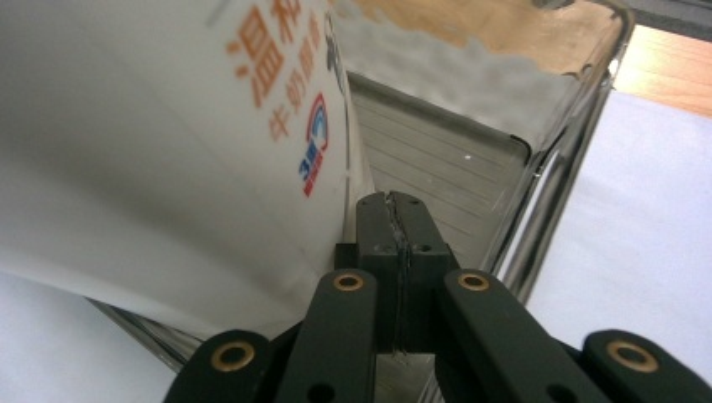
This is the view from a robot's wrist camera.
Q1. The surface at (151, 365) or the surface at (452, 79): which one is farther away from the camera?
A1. the surface at (452, 79)

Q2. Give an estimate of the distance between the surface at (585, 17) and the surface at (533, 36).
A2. 0.018 m

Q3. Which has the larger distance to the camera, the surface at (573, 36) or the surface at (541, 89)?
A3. the surface at (541, 89)

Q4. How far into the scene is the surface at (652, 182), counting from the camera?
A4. 0.167 m

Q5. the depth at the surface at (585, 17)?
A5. 0.128 m

